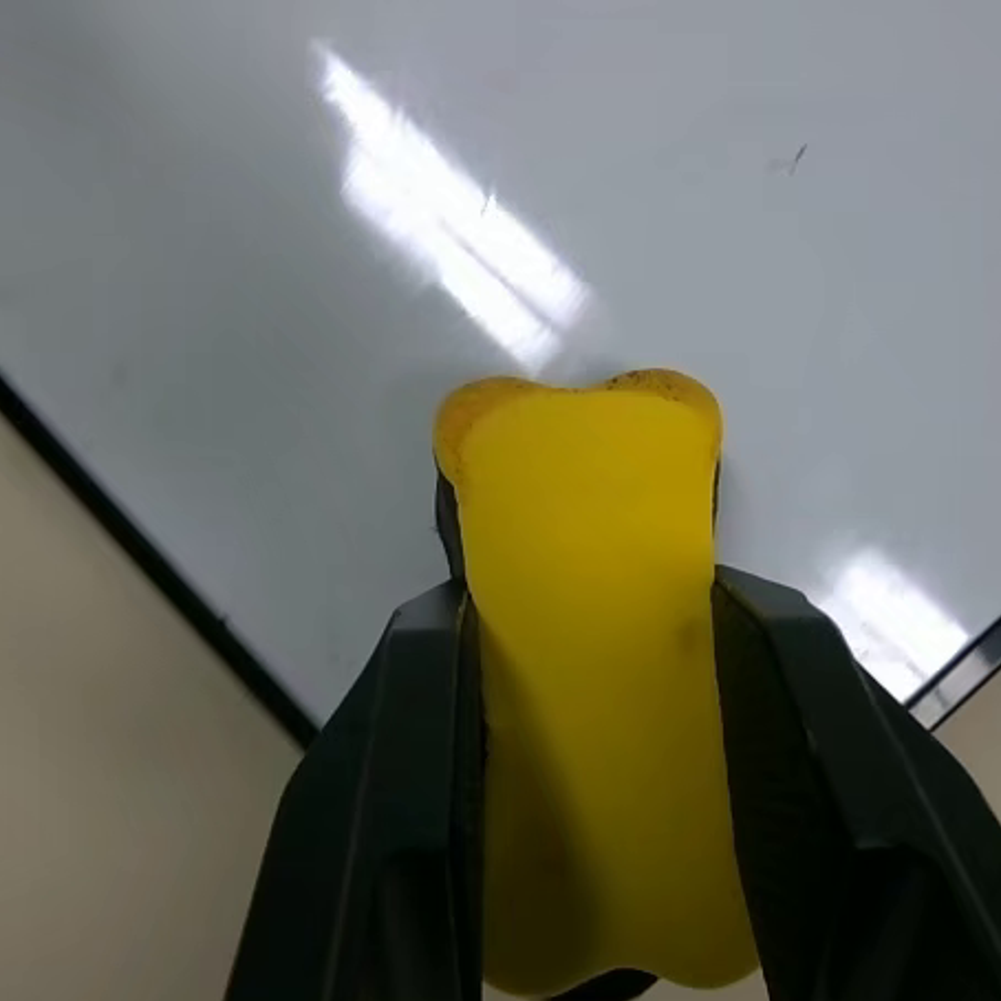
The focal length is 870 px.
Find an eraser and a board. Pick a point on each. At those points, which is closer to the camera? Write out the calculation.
Eraser: pixel (594, 664), depth ≈ 9.0 cm
Board: pixel (693, 199), depth ≈ 12.4 cm
Depths: 9.0 < 12.4
Answer: eraser
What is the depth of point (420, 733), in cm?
7.0
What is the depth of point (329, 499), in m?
0.125
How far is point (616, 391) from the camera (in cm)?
9.9
